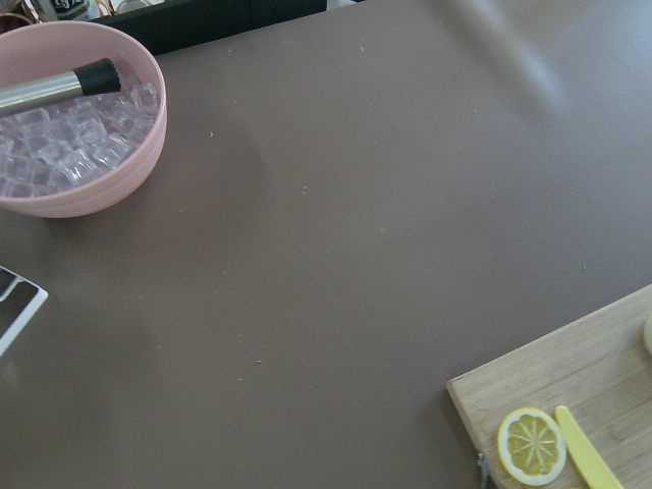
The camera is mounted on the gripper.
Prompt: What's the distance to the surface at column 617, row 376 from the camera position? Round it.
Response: Roughly 17 in from the viewpoint.

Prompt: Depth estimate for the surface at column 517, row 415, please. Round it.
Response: Depth: 16 in.

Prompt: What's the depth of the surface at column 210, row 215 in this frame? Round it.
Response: Somewhere near 19 in.

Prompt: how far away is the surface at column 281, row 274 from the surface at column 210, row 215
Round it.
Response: It comes to 4 in.

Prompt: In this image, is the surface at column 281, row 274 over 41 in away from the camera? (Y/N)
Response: N

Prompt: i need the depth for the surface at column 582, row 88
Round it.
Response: The depth is 23 in.

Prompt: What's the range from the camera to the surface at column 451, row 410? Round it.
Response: The surface at column 451, row 410 sits about 16 in away.

